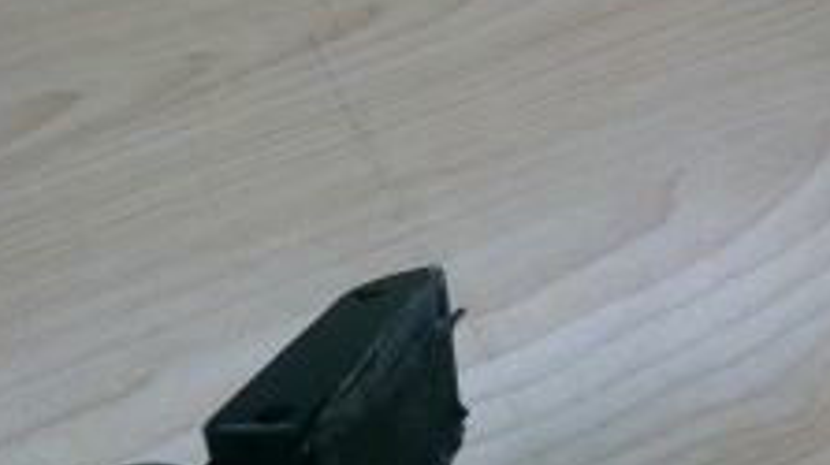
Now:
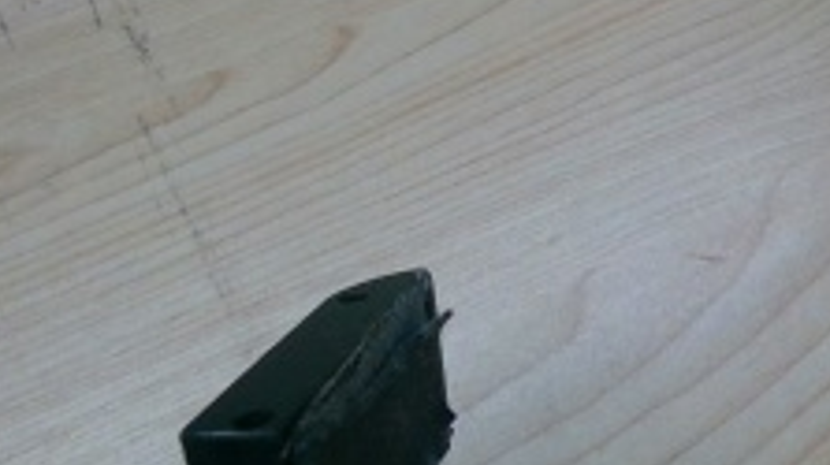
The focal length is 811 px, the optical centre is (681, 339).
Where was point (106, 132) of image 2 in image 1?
[283, 44]
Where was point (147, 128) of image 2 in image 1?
[315, 44]
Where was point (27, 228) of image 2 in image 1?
[221, 113]
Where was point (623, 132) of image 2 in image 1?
[707, 68]
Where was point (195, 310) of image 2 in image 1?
[355, 182]
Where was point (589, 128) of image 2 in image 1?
[679, 64]
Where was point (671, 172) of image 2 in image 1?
[747, 102]
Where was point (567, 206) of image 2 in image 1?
[660, 122]
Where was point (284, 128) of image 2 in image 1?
[427, 49]
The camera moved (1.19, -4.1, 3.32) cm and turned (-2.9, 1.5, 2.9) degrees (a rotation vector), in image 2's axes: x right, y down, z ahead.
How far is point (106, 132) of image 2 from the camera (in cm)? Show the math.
In image 1: (283, 44)
Lens distortion: small
Corrected for the turn = (283, 44) rotated by (2.9, -1.5, -2.9) degrees = (232, 14)
Shift in x = 232 - 106 = 126 px
Pixels from centre = 232 - 681 = -449 px
Depth = (focal length * move right - pixels from centre * move ahead) / shift = (811 * 1.19 - (-449) * 3.32) / 126 = (965.09 - (-1490.68)) / 126 = 2455.77 / 126 = 19.5 cm
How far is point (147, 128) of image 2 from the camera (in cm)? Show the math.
In image 1: (315, 44)
Lens distortion: small
Corrected for the turn = (315, 44) rotated by (2.9, -1.5, -2.9) degrees = (266, 13)
Shift in x = 266 - 147 = 119 px
Pixels from centre = 266 - 681 = -415 px
Depth = (focal length * move right - pixels from centre * move ahead) / shift = (811 * 1.19 - (-415) * 3.32) / 119 = (965.09 - (-1377.8)) / 119 = 2342.89 / 119 = 19.7 cm
